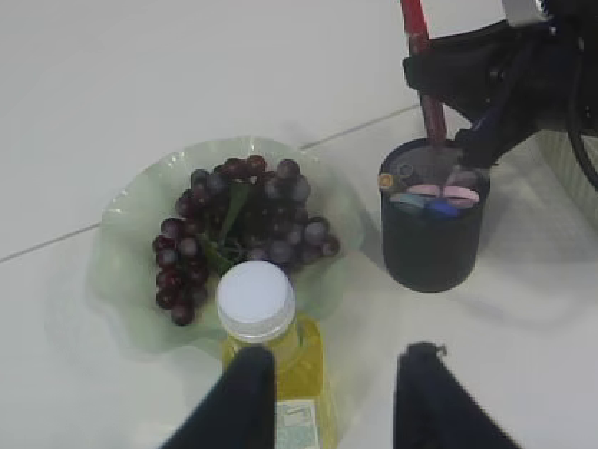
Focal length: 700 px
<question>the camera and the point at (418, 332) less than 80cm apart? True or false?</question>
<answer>true</answer>
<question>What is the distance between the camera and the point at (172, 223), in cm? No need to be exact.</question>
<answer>60cm</answer>
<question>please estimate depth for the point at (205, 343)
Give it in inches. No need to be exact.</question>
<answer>22in</answer>
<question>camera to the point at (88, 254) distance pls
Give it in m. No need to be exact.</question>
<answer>0.64m</answer>
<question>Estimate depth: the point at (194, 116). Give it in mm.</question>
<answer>732mm</answer>
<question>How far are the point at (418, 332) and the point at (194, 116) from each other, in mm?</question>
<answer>330mm</answer>
